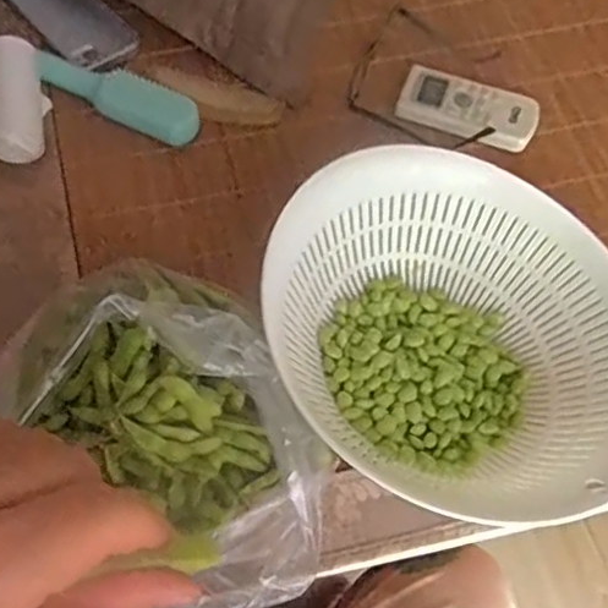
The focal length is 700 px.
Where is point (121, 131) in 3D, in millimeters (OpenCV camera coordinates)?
(-168, -155, 652)

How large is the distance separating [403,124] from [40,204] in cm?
33.4

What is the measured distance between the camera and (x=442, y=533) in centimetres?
49.9

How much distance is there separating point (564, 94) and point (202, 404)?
495mm

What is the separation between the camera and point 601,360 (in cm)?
52.5

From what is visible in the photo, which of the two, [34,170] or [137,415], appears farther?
[34,170]

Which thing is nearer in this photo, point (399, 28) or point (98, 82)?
point (98, 82)

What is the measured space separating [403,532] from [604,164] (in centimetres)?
39.8

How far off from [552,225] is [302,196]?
18.8cm

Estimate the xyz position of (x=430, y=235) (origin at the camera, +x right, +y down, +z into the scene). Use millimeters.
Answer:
(97, -51, 580)

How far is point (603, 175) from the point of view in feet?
2.238

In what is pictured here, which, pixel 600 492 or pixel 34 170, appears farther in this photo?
pixel 34 170

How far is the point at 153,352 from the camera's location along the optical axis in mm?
481

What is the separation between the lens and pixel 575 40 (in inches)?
30.95

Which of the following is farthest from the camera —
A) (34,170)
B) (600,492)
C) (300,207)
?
(34,170)

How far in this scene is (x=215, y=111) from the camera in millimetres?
682

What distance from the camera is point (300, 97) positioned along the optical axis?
27.22 inches

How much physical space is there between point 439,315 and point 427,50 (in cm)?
31.0

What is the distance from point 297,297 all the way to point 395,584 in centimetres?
23.8

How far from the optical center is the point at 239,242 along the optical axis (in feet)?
1.997

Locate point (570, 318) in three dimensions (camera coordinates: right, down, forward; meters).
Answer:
(0.195, 0.014, 0.548)

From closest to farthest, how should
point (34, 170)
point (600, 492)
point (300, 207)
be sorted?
point (600, 492) → point (300, 207) → point (34, 170)

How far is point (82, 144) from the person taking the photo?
0.646 metres
